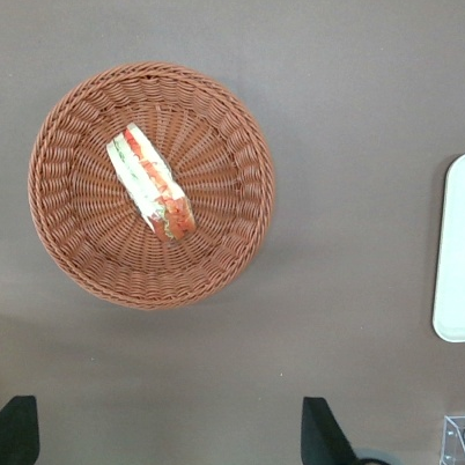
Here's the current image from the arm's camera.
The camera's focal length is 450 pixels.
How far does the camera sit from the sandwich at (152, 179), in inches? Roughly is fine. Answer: 19 inches
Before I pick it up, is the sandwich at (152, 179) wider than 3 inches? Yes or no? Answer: no
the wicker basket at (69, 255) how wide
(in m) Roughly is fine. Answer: 0.29 meters
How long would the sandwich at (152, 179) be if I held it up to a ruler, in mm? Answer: 148 millimeters
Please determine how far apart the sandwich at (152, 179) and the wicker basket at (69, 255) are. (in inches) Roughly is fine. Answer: 6 inches
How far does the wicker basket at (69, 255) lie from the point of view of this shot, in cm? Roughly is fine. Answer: 56 centimeters
